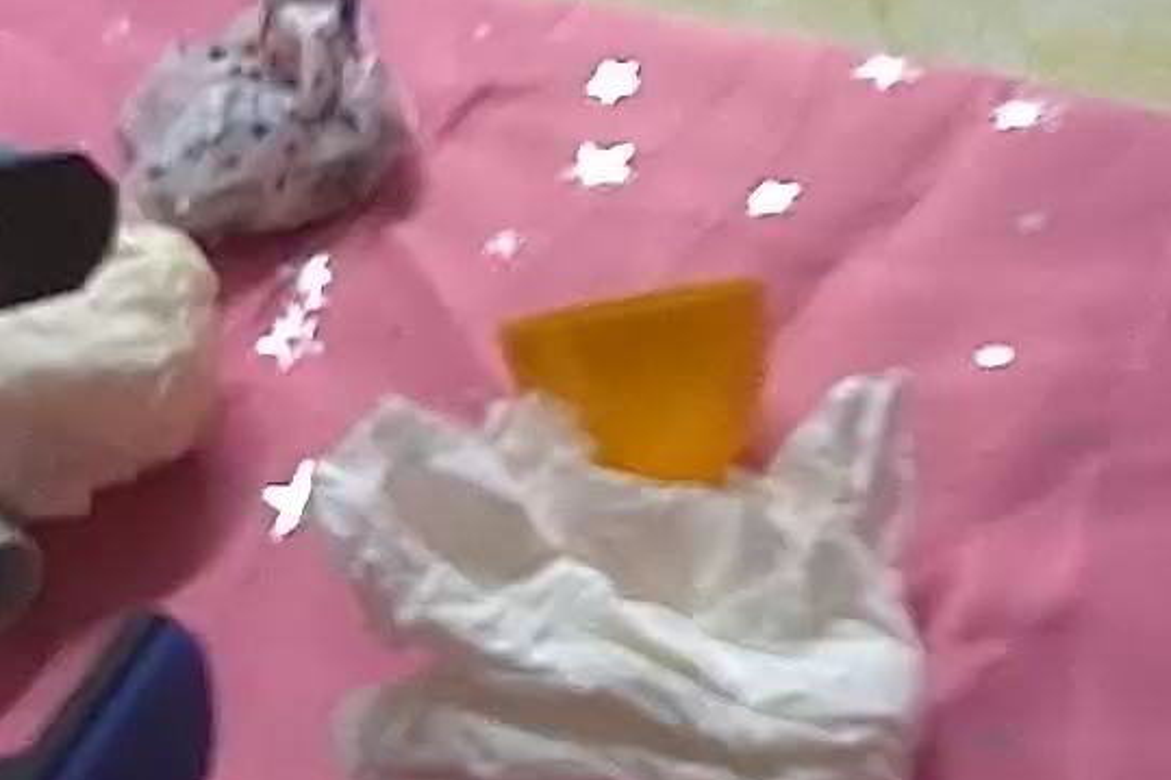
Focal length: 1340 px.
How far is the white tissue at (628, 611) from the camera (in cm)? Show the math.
Physical span ≈ 6.8 cm
Edge pixels: (378, 625), (903, 597)
Span in pixels = √((903 - 378)² + (625 - 597)²) = 526 px
Depth = focal length · physical span / span in pixels = 1340 · 6.8 / 526 = 17.3 cm
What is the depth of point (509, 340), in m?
0.189
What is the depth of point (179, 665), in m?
0.102
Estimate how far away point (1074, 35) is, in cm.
165.5
